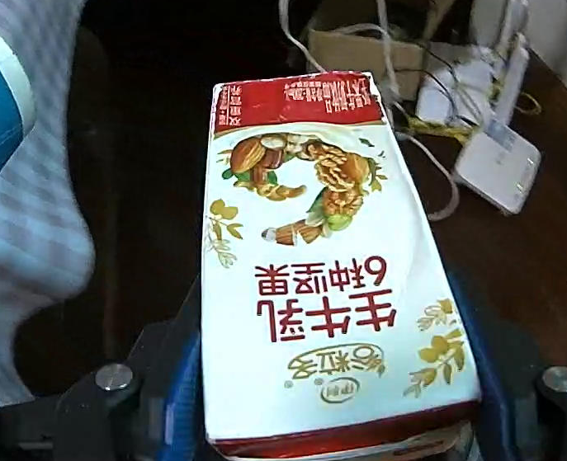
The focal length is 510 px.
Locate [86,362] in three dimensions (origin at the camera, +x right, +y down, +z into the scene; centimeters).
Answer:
(-21.8, 15.1, 52.1)

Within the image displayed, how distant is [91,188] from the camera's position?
0.667 m

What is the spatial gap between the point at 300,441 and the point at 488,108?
2.687 feet

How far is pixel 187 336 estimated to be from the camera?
0.096 m

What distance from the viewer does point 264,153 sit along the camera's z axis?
0.128m

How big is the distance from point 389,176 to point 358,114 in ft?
0.077

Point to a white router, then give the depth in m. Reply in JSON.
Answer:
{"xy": [498, 162], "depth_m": 0.705}

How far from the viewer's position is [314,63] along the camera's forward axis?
2.583ft

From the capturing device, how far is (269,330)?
0.099 metres

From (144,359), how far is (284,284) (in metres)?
0.033

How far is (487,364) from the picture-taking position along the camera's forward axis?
0.086 metres

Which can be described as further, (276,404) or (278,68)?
(278,68)

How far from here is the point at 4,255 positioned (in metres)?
0.246

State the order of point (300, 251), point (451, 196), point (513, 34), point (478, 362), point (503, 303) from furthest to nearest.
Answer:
point (513, 34) > point (451, 196) > point (503, 303) > point (300, 251) > point (478, 362)

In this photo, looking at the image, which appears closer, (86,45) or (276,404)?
(276,404)

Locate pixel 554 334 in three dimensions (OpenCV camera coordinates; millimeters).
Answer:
(345, 148, 586)

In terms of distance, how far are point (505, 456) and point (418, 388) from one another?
2.2 cm

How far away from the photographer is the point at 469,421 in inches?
3.60
